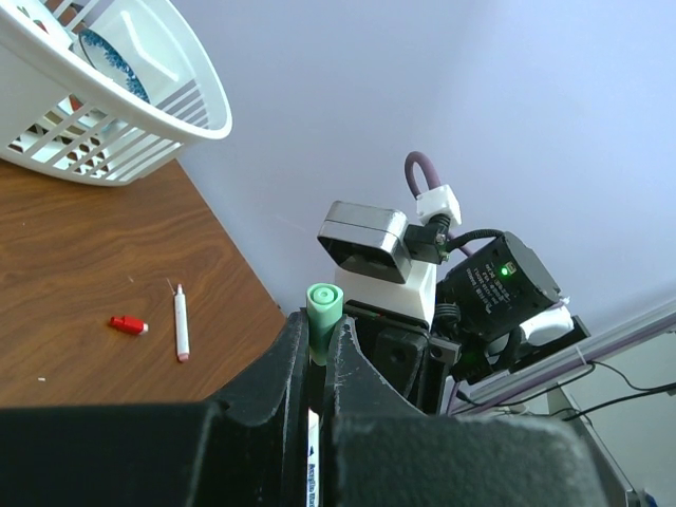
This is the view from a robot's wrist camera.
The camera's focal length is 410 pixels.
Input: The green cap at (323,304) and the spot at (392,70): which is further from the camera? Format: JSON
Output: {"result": "spot at (392,70)"}
